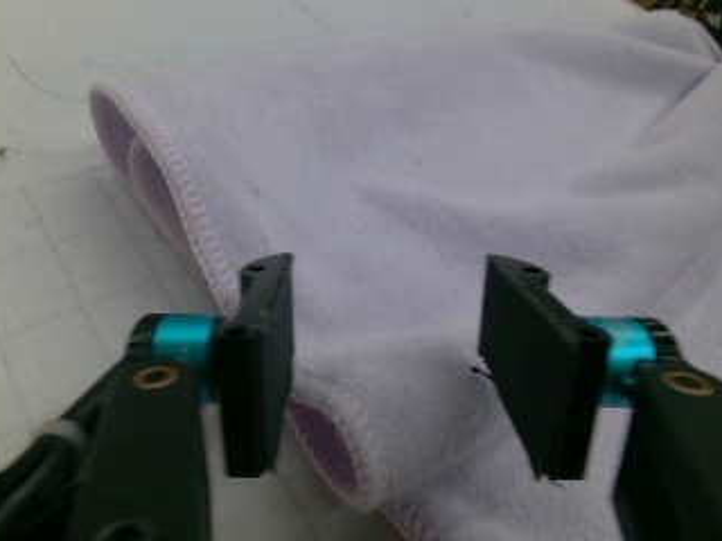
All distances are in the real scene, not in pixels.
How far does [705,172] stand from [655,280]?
0.218 ft

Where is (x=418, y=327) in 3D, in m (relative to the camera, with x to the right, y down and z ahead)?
(0.014, 0.015, 0.124)

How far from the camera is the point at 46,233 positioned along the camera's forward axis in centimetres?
13.3

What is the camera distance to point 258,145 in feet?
0.494

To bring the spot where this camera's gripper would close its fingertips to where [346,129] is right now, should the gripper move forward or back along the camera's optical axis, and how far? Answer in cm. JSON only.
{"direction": "forward", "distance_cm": 6.0}

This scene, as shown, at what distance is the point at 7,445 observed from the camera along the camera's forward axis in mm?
99

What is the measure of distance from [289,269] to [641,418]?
6.3 cm

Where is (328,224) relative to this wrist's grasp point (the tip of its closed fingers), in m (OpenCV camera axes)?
(-0.015, -0.021, 0.031)

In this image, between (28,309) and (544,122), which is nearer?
(28,309)

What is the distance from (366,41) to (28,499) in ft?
0.628

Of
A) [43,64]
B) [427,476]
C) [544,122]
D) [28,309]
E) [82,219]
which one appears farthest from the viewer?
[544,122]

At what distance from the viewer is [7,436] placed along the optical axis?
0.100 metres

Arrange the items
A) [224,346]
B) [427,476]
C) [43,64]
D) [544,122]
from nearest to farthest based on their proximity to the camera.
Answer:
[224,346] → [427,476] → [43,64] → [544,122]

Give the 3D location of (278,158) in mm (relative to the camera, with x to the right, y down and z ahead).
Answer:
(-26, -35, 154)

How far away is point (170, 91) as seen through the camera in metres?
0.139

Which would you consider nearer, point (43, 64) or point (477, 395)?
point (477, 395)

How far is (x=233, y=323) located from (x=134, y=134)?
0.090 meters

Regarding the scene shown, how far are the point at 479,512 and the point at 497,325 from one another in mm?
37

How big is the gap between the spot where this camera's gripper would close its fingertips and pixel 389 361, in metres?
0.018

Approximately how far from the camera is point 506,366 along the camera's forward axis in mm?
92

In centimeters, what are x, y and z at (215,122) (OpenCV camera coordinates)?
(-4.3, -4.4, 14.2)

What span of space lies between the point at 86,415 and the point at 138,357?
0.012 meters

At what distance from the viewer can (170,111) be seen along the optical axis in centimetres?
13.1

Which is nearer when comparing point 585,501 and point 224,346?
point 224,346

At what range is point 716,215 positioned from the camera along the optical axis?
0.210 meters

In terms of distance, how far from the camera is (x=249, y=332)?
0.072 m

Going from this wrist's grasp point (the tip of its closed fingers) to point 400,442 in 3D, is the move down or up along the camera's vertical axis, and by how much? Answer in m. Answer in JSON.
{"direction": "down", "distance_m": 0.024}
